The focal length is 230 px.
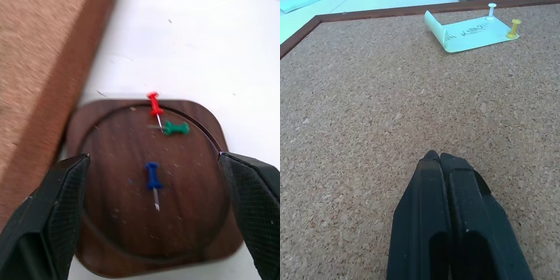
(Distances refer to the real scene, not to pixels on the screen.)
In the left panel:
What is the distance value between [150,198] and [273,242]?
6.5 cm

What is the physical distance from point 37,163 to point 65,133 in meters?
0.023

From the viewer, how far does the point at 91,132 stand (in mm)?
131

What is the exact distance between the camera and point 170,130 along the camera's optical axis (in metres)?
0.142

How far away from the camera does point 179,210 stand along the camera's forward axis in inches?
4.89

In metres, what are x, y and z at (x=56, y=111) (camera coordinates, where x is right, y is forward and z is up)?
(-0.046, 0.123, 0.016)

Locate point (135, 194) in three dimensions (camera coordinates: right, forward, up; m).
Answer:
(-0.003, 0.122, -0.030)

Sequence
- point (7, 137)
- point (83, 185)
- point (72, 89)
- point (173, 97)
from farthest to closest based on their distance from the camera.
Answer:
point (173, 97) → point (72, 89) → point (7, 137) → point (83, 185)

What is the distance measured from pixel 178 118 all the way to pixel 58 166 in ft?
0.289

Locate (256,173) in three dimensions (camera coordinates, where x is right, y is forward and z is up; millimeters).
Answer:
(39, 78, -11)

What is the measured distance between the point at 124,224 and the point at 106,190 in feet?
0.065

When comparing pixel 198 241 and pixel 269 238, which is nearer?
pixel 269 238

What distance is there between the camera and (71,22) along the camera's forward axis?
6.09 inches

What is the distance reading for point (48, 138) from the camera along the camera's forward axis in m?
0.115

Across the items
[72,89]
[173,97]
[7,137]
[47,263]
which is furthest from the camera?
[173,97]

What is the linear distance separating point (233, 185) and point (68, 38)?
0.132m

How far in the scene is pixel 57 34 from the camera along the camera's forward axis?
14.7 cm

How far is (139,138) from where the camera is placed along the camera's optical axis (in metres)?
0.137

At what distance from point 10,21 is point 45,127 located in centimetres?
8.3

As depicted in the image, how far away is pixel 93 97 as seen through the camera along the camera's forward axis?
0.493 ft

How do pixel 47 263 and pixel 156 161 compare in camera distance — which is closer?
pixel 47 263

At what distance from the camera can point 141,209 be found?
120 mm

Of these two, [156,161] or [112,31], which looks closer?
[156,161]
